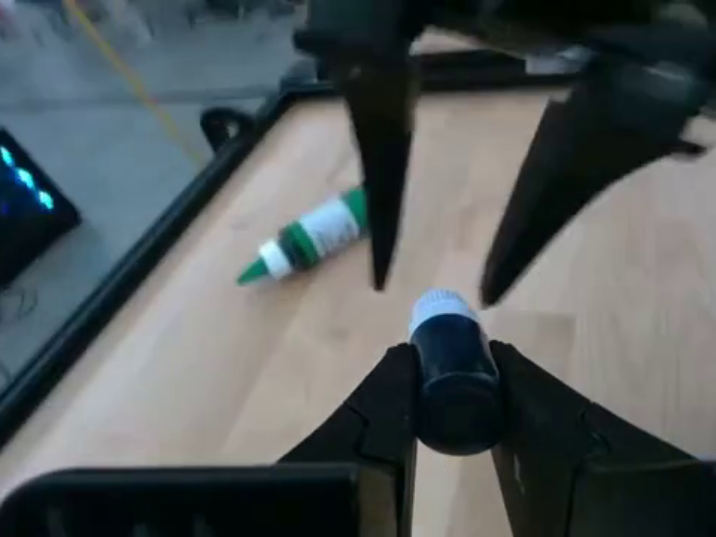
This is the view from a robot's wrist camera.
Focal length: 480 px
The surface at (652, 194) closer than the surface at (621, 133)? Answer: no
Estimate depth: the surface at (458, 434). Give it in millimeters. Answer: 85 millimetres
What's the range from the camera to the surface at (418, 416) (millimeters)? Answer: 85 millimetres
